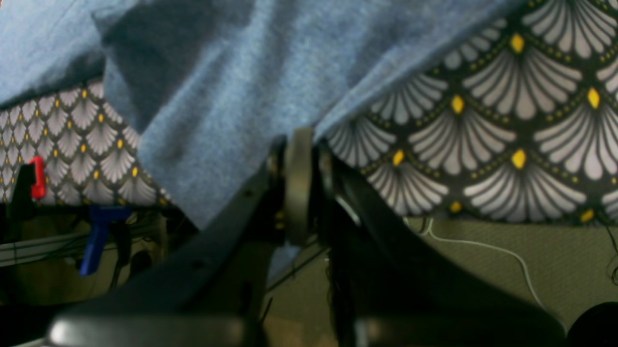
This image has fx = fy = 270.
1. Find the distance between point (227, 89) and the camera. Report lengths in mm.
It's about 129 mm away.
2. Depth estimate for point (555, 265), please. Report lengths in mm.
Somewhere near 681 mm.
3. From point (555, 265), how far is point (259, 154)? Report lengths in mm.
The distance is about 902 mm.
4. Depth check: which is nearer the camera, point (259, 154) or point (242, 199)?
Point (242, 199) is the nearer one.
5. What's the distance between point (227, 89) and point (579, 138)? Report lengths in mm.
approx 140 mm
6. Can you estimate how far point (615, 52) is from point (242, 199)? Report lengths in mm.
Approximately 129 mm.
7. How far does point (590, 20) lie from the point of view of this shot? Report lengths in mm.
About 85 mm.
